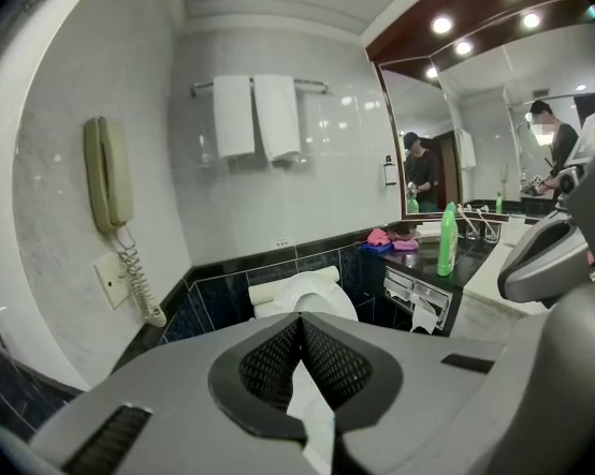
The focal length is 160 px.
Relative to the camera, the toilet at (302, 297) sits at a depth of 53.6 centimeters.
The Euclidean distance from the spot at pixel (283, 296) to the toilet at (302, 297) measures 6.7 centimeters.
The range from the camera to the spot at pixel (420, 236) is 74.0 centimeters.
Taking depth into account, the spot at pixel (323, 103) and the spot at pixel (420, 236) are 84.7 centimeters apart.
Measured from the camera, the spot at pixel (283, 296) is 52.0 centimeters away.
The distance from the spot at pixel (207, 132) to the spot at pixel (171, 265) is 52.8 centimeters.
